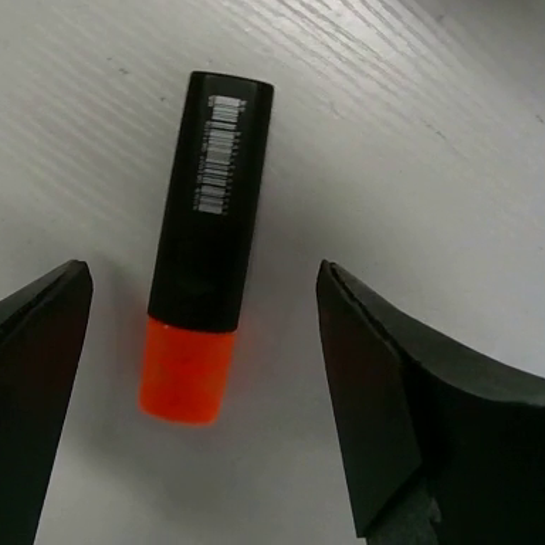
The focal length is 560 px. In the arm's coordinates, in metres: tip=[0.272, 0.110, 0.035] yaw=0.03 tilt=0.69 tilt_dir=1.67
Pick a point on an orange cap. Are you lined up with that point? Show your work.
Orange cap: at (186, 361)
Going straight down, the gripper lands at: (205, 264)
Offset right in the picture: about -0.006 m
Offset up in the picture: about -0.030 m
Picture right, in the arm's axes = (cos(yaw), sin(yaw)) = (cos(0.03), sin(0.03)) = (1.000, 0.030)
Picture up, in the arm's axes = (-sin(yaw), cos(yaw)) = (-0.030, 1.000)
Move = offset right * picture right + offset up * picture up = -0.006 * (1.000, 0.030) + (-0.030) * (-0.030, 1.000) = (-0.005, -0.030) m
Target = tip + move = (0.272, 0.110) + (-0.005, -0.030) = (0.267, 0.080) m
Length of the move = sqrt((-0.005)^2 + (-0.030)^2) = 0.030 m
Lined up (within 0.02 m)? 0.030 >= 0.02, so no
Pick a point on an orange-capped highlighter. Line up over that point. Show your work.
Orange-capped highlighter: at (217, 169)
Going straight down, the gripper lands at: (205, 264)
Offset right in the picture: about 0.003 m
Offset up in the picture: about 0.027 m
Picture right, in the arm's axes = (cos(yaw), sin(yaw)) = (cos(0.03), sin(0.03)) = (1.000, 0.030)
Picture up, in the arm's axes = (-sin(yaw), cos(yaw)) = (-0.030, 1.000)
Move = offset right * picture right + offset up * picture up = 0.003 * (1.000, 0.030) + 0.027 * (-0.030, 1.000) = (0.002, 0.027) m
Target = tip + move = (0.272, 0.110) + (0.002, 0.027) = (0.274, 0.137) m
Length of the move = sqrt(0.002^2 + 0.027^2) = 0.027 m
Already lined up (within 0.02 m)? 0.027 >= 0.02, so no
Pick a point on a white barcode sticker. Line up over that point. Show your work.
White barcode sticker: at (220, 129)
Going straight down, the gripper lands at: (205, 264)
Offset right in the picture: about 0.004 m
Offset up in the picture: about 0.038 m
Picture right, in the arm's axes = (cos(yaw), sin(yaw)) = (cos(0.03), sin(0.03)) = (1.000, 0.030)
Picture up, in the arm's axes = (-sin(yaw), cos(yaw)) = (-0.030, 1.000)
Move = offset right * picture right + offset up * picture up = 0.004 * (1.000, 0.030) + 0.038 * (-0.030, 1.000) = (0.003, 0.038) m
Target = tip + move = (0.272, 0.110) + (0.003, 0.038) = (0.275, 0.148) m
Length of the move = sqrt(0.003^2 + 0.038^2) = 0.038 m
Already lined up (within 0.02 m)? 0.038 >= 0.02, so no
